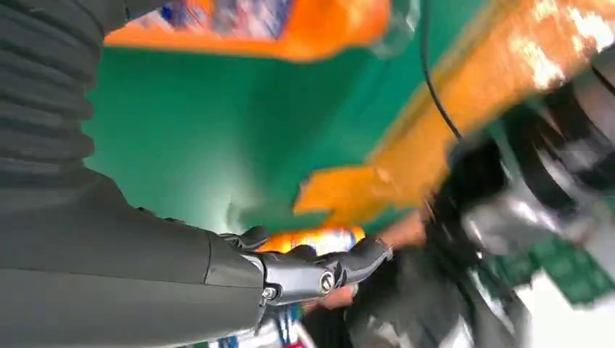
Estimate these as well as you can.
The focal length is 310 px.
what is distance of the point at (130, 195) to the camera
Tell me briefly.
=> Around 15.9 in.
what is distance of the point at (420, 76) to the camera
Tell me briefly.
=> Around 16.2 in.
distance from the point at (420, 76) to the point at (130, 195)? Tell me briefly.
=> Best guess: 16.1 in.
